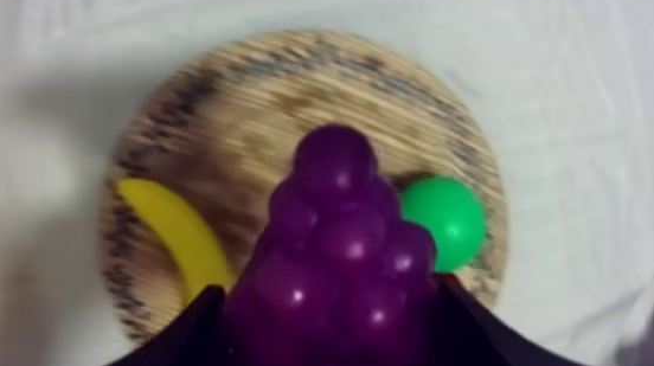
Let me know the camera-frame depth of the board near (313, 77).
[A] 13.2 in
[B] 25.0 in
A
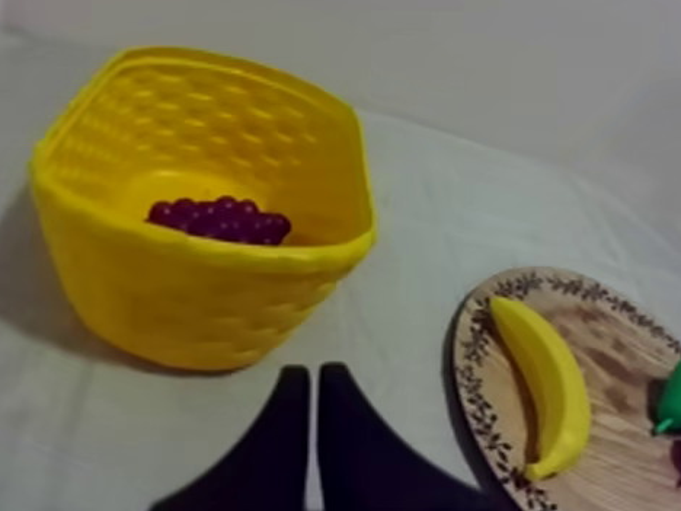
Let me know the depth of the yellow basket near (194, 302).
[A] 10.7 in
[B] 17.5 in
A
